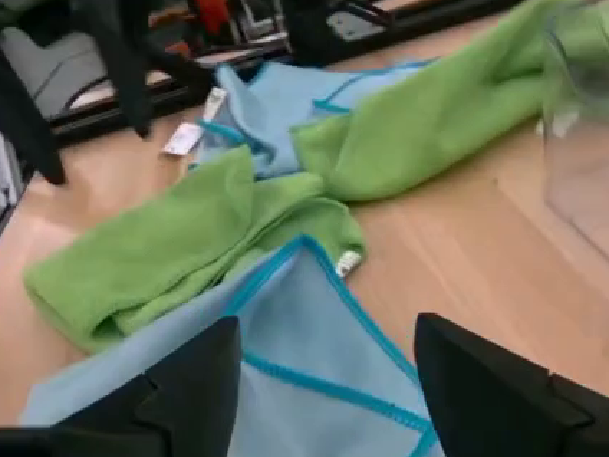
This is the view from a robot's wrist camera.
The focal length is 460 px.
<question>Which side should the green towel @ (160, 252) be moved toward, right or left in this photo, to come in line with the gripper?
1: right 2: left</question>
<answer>1</answer>
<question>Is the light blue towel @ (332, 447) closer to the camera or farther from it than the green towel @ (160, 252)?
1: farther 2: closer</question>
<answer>2</answer>
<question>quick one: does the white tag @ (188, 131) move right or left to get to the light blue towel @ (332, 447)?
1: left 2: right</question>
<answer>2</answer>
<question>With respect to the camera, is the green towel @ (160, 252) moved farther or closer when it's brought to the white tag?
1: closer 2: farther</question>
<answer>2</answer>
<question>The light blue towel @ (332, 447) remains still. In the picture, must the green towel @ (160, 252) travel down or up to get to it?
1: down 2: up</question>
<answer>1</answer>
